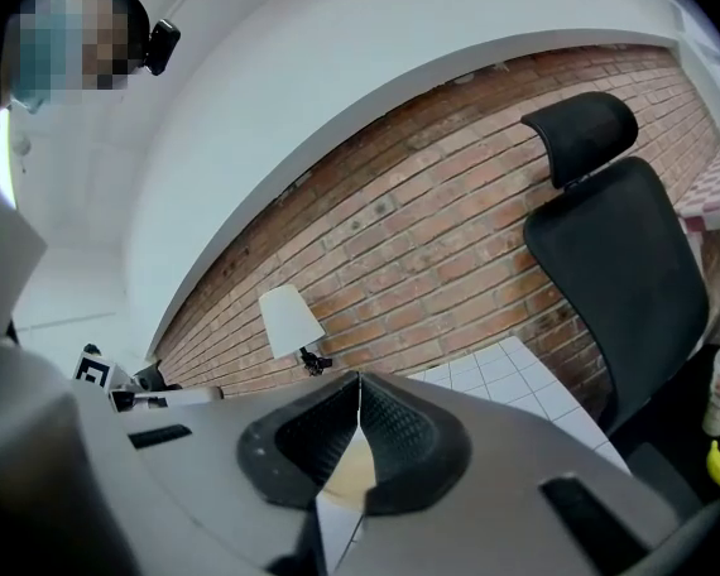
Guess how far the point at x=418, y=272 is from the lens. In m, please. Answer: 0.489 m
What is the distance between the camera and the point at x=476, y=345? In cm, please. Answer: 45.5 cm
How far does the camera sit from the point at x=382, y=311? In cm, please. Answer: 53.6 cm
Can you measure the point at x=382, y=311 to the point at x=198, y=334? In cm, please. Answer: 117.6 cm
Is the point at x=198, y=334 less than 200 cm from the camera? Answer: yes
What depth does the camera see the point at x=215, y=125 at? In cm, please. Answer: 50.5 cm
